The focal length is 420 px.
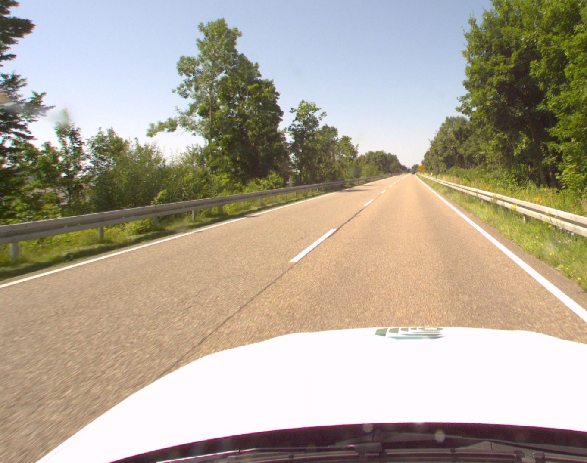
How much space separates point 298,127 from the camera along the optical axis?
49584 millimetres

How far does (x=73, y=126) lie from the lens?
26.4 metres

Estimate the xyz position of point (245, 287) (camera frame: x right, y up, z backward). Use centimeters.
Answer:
(-57, -72, -618)

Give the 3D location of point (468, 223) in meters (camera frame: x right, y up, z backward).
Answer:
(4.84, 0.13, -10.95)

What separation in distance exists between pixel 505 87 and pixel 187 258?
71.7ft

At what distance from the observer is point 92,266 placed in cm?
860

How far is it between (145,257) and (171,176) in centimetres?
1243

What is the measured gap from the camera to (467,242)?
26.9 ft

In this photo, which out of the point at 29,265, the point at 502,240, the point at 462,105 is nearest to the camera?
the point at 502,240

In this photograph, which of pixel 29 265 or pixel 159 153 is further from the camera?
pixel 159 153

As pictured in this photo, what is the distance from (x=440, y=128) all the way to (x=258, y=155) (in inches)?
1402

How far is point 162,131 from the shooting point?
3755 cm

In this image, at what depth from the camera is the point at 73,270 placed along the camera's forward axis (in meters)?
8.32

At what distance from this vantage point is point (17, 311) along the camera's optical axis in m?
5.99

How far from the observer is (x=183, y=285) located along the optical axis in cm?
650

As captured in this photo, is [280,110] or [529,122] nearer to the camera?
[529,122]

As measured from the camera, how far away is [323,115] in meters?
49.1

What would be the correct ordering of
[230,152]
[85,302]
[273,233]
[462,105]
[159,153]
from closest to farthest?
[85,302], [273,233], [159,153], [462,105], [230,152]

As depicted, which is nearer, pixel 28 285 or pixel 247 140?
pixel 28 285

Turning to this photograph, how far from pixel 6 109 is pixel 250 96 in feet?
92.7

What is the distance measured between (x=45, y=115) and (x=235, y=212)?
9653 mm

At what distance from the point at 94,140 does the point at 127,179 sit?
14.2ft

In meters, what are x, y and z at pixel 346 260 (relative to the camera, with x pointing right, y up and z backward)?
(0.94, -0.50, -7.34)
